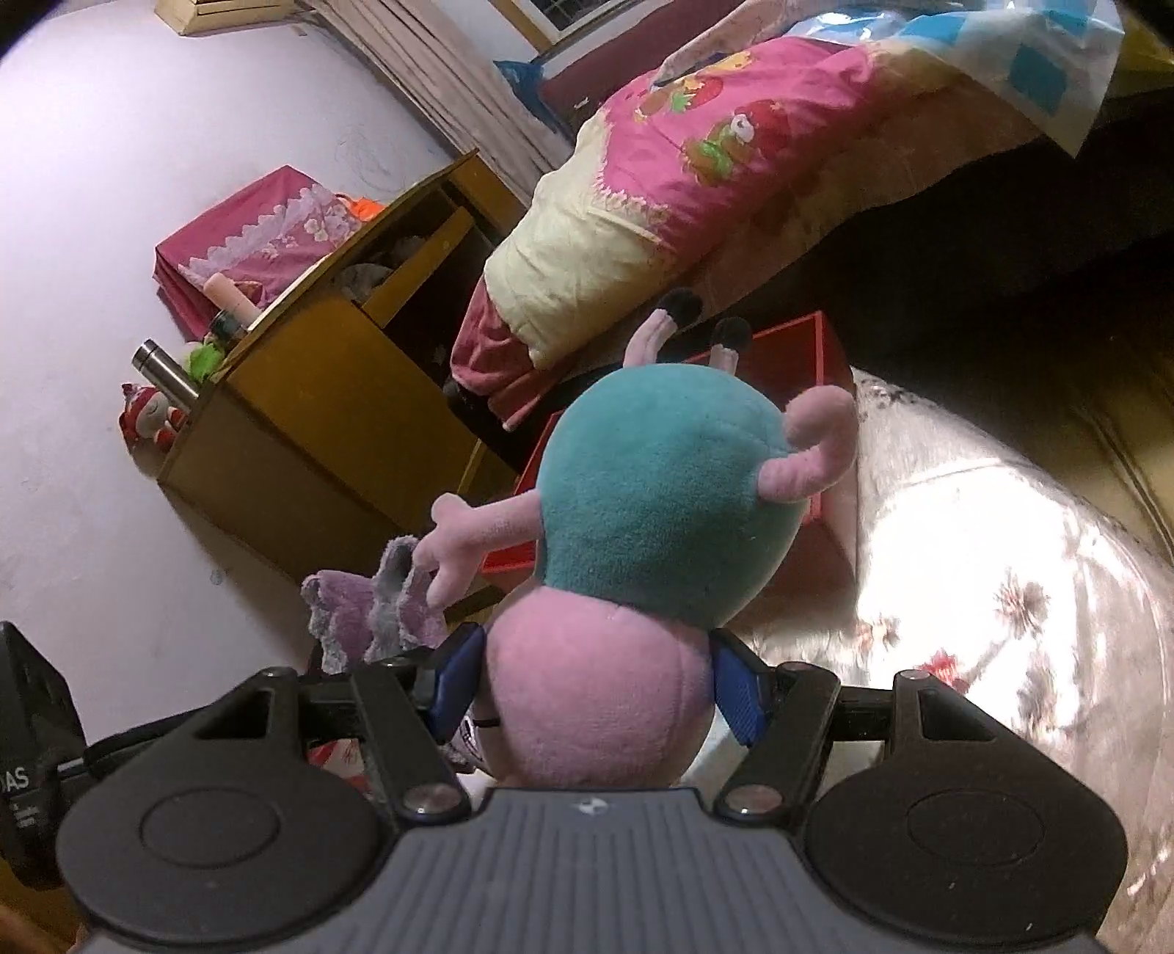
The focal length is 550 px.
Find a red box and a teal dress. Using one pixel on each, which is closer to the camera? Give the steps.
Red box: pixel (789, 359), depth: about 38.7 cm
Teal dress: pixel (658, 521), depth: about 10.8 cm
Comparison: 10.8 < 38.7
Closer: teal dress
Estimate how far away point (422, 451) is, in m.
1.015
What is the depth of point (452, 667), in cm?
10.0
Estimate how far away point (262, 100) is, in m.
1.375
